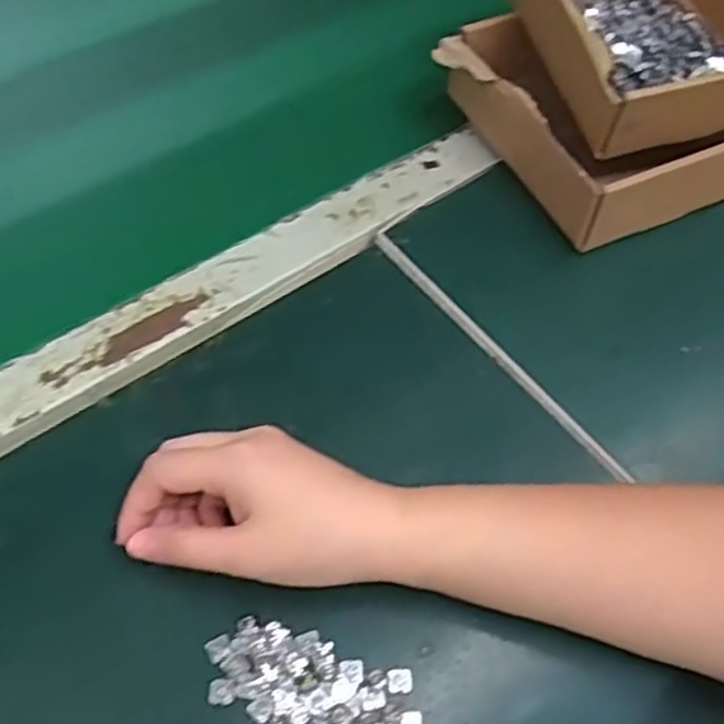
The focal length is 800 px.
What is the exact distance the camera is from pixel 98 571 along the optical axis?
37.7 cm

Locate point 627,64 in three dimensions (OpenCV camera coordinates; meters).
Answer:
(0.167, -0.187, 0.491)

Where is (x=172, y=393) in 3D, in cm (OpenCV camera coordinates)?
(-10.1, 1.7, 43.0)

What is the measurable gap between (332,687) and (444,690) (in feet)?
0.165

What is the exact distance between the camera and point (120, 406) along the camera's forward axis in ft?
1.390

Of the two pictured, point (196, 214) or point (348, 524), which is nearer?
point (348, 524)

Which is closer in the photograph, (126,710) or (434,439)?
(126,710)

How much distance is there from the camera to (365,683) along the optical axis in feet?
1.163

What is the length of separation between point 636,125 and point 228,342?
0.267 m

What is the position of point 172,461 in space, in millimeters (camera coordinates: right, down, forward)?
(-83, 44, 355)

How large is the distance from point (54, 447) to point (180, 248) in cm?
25.5

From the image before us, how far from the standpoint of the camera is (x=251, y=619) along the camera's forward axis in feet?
1.205

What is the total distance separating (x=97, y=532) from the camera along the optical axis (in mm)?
385

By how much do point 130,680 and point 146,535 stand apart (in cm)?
6.3

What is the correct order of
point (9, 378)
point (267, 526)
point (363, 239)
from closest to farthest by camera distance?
point (267, 526)
point (9, 378)
point (363, 239)

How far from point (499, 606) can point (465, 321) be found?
0.166 metres

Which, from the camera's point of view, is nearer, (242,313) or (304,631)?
(304,631)

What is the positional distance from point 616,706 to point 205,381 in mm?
258

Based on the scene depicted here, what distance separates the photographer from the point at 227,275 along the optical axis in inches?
18.68

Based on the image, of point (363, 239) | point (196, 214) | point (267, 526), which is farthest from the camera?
point (196, 214)

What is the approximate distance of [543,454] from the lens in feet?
1.412

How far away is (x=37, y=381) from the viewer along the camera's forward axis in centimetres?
43.1

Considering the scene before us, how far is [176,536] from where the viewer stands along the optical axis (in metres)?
0.357
